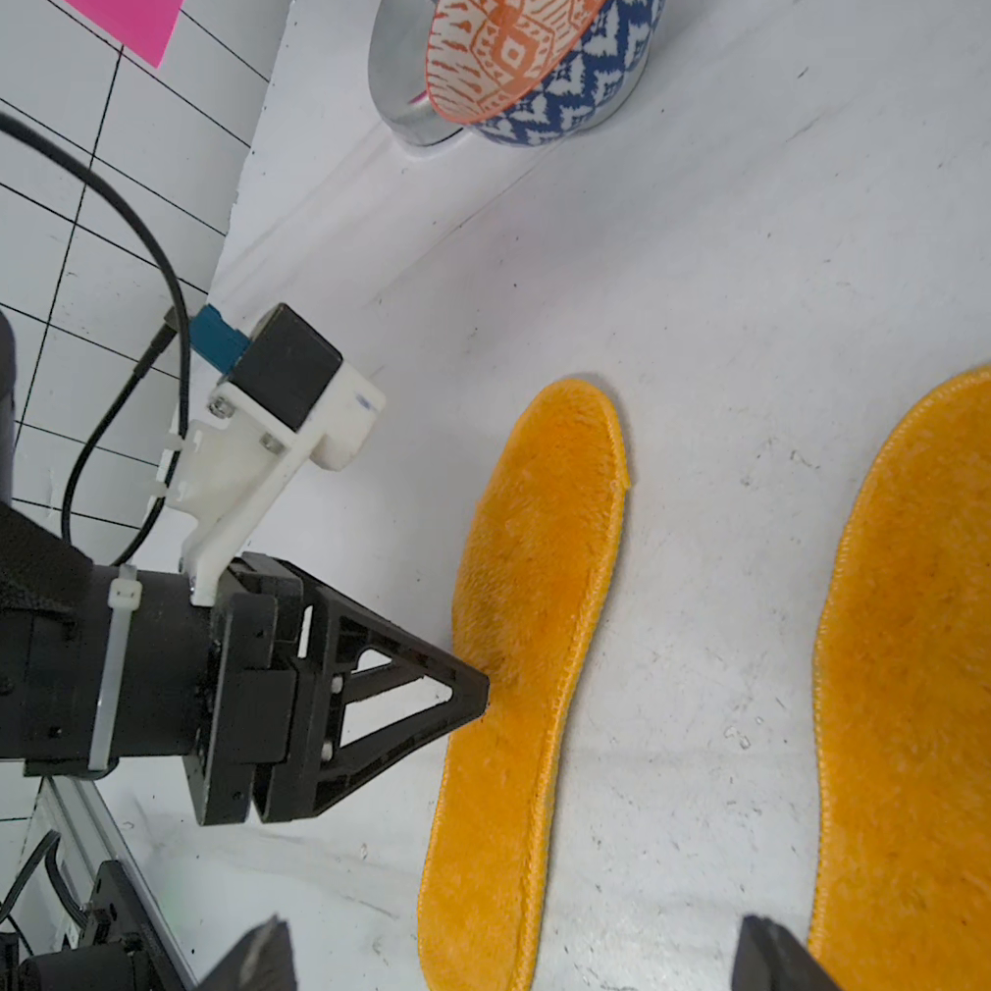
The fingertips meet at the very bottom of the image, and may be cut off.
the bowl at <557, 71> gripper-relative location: right 1 cm, up 14 cm, forward 23 cm
